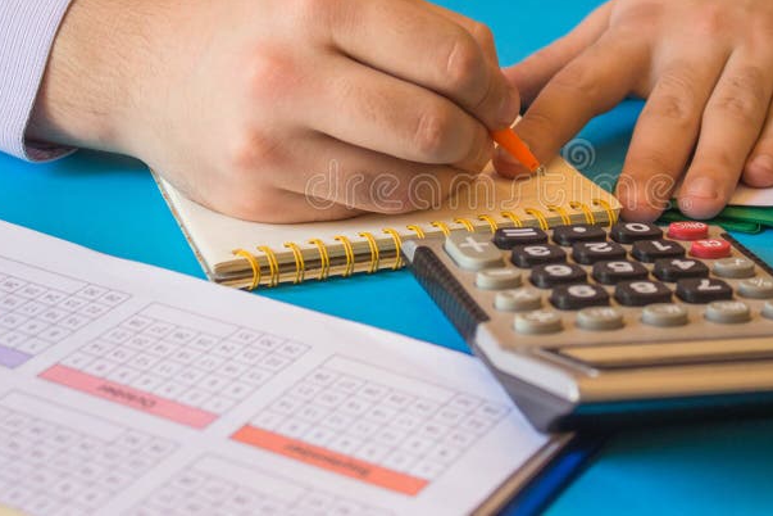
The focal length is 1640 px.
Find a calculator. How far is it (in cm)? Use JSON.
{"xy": [653, 325], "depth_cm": 39.5}
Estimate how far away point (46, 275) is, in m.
0.439
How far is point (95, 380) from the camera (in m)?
0.394
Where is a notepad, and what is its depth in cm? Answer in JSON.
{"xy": [382, 231], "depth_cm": 46.5}
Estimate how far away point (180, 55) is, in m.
0.471
